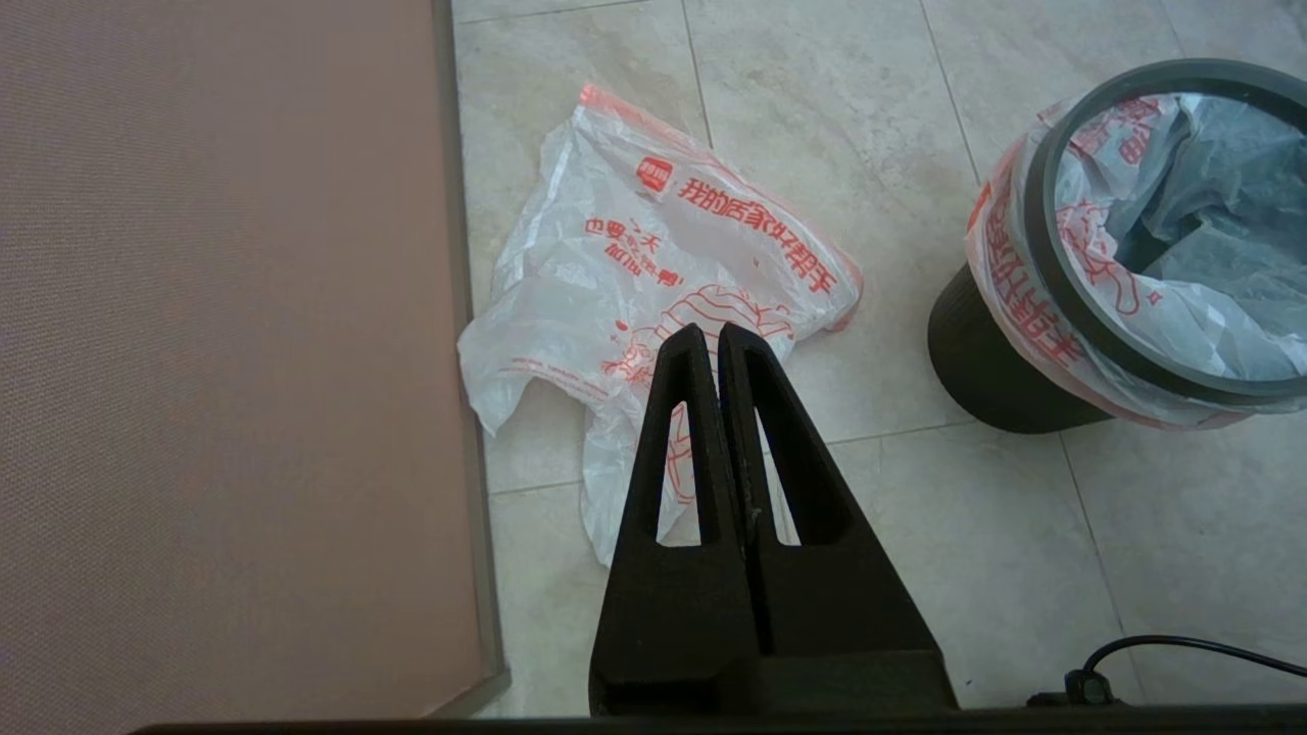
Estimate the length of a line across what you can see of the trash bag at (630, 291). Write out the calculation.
Actual size ~ 38.1 cm
Edges: (491, 433), (741, 178)
Size in pixels = sqrt((741 - 491)**2 + (433 - 178)**2) = 357 px
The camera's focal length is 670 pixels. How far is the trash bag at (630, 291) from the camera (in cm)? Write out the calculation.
Depth = focal length * actual size / size in pixels = 670 * 38.1 / 357 = 71.5 cm
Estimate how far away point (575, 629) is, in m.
0.68
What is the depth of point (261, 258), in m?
0.39
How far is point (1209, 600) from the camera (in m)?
0.66
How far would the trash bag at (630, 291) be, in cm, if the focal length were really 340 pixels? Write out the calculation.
Depth = focal length * actual size / size in pixels = 340 * 38.1 / 357 = 36.3 cm
